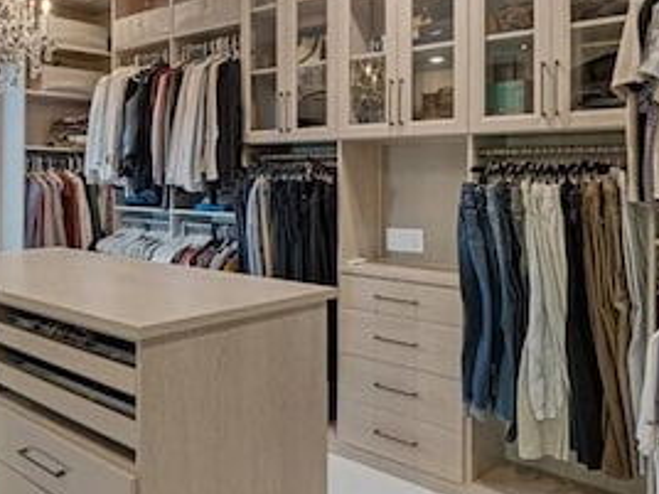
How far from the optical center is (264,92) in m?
3.75

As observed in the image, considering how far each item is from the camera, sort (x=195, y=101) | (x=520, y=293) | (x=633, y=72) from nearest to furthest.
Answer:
1. (x=633, y=72)
2. (x=520, y=293)
3. (x=195, y=101)

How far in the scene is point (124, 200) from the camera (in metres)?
4.64

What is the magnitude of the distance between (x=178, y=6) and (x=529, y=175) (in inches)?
92.6

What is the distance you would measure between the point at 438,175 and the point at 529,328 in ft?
3.20

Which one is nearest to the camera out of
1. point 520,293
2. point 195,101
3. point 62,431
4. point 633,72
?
point 62,431

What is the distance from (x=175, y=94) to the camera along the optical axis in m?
3.94

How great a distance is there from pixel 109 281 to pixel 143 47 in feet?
8.91

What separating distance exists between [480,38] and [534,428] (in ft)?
5.22

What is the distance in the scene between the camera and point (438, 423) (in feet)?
10.4

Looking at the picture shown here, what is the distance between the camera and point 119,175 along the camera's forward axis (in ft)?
13.8

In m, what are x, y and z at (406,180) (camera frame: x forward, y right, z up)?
(3.65, 0.38, 0.36)

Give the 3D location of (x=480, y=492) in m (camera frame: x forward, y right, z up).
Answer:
(3.12, 0.59, -1.01)

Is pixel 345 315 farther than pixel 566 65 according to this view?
Yes

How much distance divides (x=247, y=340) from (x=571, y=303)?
4.87 feet

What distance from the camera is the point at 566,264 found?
281 centimetres

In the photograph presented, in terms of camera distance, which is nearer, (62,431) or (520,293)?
(62,431)

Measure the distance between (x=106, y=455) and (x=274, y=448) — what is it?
47 centimetres

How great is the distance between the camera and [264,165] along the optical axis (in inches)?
152

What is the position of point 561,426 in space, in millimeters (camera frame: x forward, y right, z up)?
(2913, 858, -671)

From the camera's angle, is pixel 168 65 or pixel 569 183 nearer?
pixel 569 183

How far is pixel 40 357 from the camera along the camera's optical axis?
1.83 metres

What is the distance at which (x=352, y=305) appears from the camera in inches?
133
